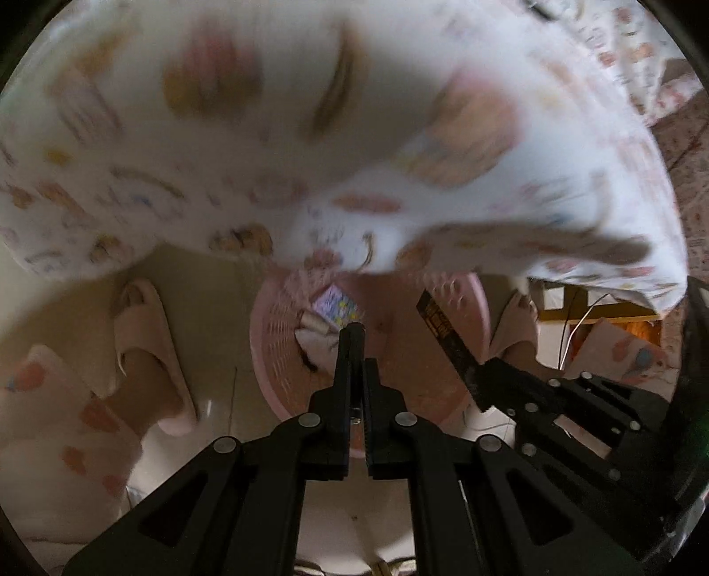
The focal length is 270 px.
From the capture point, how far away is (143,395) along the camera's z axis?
28.8 cm

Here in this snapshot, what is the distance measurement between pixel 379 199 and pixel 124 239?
0.22 meters

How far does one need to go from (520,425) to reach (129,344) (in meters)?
0.48

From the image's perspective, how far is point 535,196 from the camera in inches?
2.55

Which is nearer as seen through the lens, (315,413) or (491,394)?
(315,413)

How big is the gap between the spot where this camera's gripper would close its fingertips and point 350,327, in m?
0.02

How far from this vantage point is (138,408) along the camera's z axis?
0.27 m

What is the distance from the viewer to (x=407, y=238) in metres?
0.15

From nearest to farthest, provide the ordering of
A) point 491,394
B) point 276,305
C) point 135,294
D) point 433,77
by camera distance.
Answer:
point 433,77 → point 491,394 → point 276,305 → point 135,294

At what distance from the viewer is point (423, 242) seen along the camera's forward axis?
158mm

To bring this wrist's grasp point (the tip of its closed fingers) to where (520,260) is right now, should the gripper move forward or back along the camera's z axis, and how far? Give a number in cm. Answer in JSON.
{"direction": "forward", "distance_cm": 2.5}

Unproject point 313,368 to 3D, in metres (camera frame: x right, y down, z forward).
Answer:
(-0.064, 0.119, 0.428)

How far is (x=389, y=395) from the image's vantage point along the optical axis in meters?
0.09

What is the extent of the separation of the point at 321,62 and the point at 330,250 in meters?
0.12

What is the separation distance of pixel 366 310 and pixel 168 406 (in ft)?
1.21

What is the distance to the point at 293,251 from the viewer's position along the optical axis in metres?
0.15

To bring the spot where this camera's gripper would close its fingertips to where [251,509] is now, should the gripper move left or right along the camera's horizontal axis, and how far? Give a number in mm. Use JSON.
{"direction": "left", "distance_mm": 22}

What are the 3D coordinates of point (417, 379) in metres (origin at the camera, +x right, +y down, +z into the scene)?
(0.090, 0.117, 0.363)

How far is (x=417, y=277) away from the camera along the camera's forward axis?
35.2cm

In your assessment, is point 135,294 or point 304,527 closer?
point 135,294

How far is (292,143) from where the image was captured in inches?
2.38

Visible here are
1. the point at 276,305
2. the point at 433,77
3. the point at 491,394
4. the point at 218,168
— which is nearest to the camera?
the point at 433,77

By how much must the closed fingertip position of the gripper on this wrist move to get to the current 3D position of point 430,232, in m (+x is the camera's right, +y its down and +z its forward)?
(0.042, -0.069, 0.008)

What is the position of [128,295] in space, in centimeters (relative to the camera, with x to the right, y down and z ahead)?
(-38.7, 0.0, 35.3)

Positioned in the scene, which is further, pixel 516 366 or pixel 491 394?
pixel 516 366

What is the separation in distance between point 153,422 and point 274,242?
359mm

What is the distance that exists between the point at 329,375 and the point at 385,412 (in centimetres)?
36.7
